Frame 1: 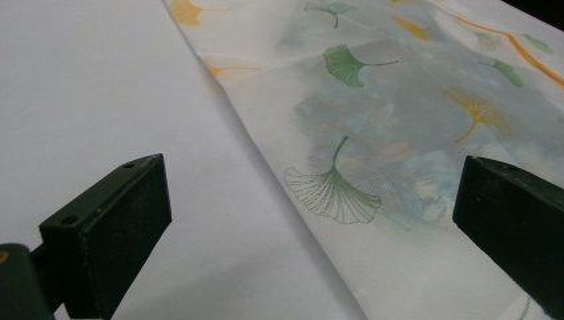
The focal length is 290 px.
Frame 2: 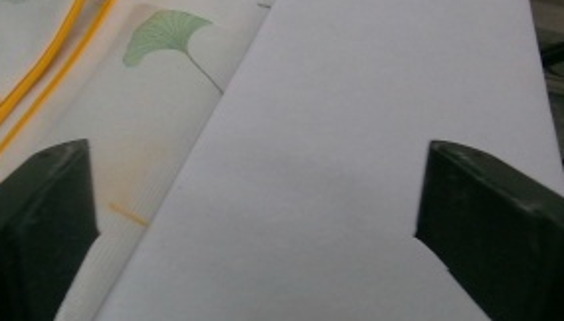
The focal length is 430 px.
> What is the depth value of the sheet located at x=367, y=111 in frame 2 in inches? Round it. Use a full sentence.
The depth of the sheet located at x=367, y=111 in frame 2 is 8 inches.
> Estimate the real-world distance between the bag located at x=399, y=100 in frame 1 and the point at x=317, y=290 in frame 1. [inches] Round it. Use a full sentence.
The distance from the bag located at x=399, y=100 in frame 1 to the point at x=317, y=290 in frame 1 is 6 inches.
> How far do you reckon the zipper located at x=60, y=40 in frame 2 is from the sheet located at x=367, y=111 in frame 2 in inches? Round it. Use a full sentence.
The vector from the zipper located at x=60, y=40 in frame 2 to the sheet located at x=367, y=111 in frame 2 has a length of 6 inches.
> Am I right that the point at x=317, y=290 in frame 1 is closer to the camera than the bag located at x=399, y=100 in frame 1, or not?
yes
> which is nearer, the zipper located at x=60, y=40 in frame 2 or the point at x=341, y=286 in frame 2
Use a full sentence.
In the depth comparison of the zipper located at x=60, y=40 in frame 2 and the point at x=341, y=286 in frame 2, the closer one is the point at x=341, y=286 in frame 2.
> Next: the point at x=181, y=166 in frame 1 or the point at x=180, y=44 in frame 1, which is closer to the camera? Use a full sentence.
Comparing how far the point at x=181, y=166 in frame 1 and the point at x=180, y=44 in frame 1 are from the camera, the nearer is the point at x=181, y=166 in frame 1.
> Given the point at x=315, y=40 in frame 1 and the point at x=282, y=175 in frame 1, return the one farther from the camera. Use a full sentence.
Seen from the camera, of the point at x=315, y=40 in frame 1 and the point at x=282, y=175 in frame 1 the further one is the point at x=315, y=40 in frame 1.
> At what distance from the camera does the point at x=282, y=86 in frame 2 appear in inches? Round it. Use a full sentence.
The z-distance from the camera to the point at x=282, y=86 in frame 2 is 8 inches.
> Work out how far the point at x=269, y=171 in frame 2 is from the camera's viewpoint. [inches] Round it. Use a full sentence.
The picture puts the point at x=269, y=171 in frame 2 at a depth of 7 inches.
